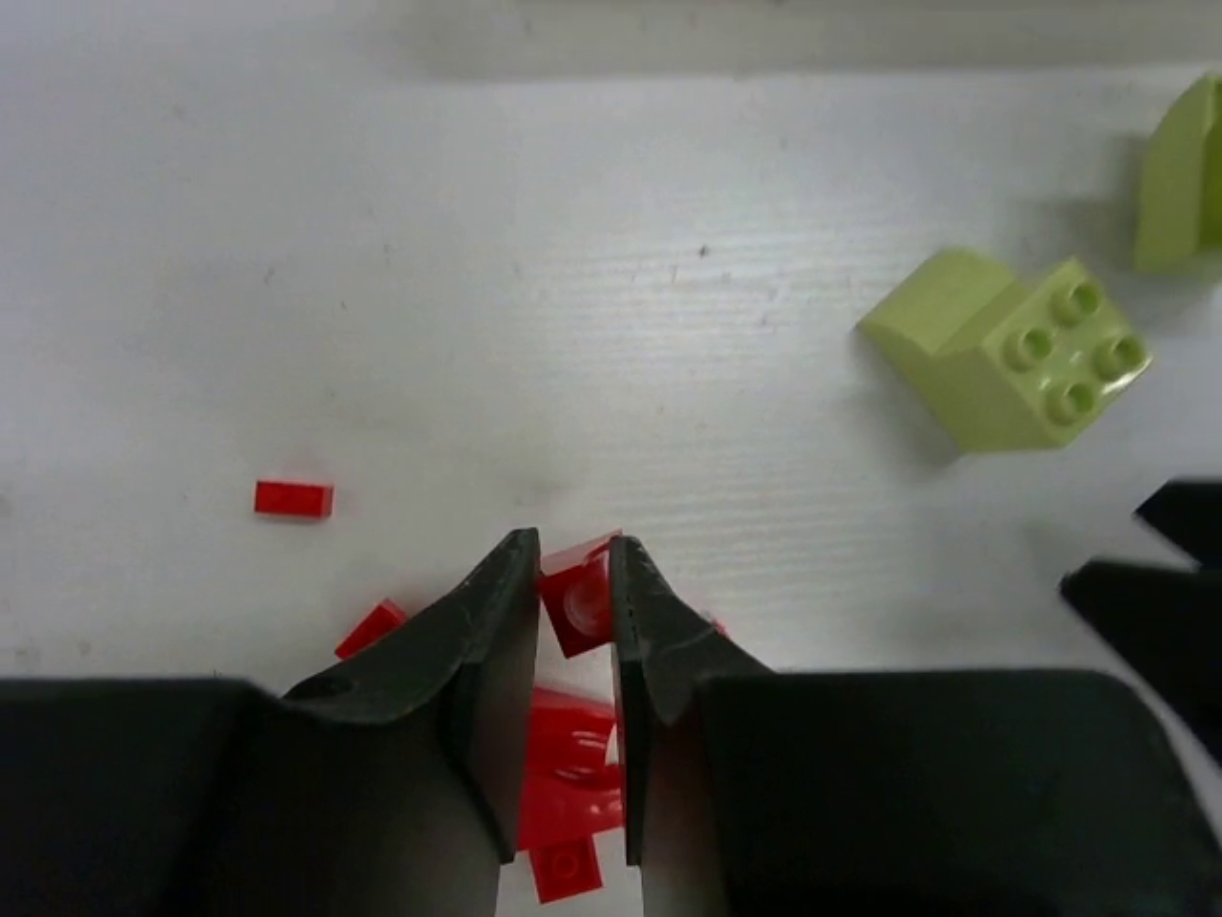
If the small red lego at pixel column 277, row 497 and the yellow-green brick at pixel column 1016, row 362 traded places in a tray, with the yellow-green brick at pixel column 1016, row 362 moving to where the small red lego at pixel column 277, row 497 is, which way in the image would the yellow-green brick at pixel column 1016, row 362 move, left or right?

left

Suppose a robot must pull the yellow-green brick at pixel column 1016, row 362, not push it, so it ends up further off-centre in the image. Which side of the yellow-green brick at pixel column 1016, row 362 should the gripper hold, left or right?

right

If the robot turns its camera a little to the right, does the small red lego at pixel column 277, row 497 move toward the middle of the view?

no

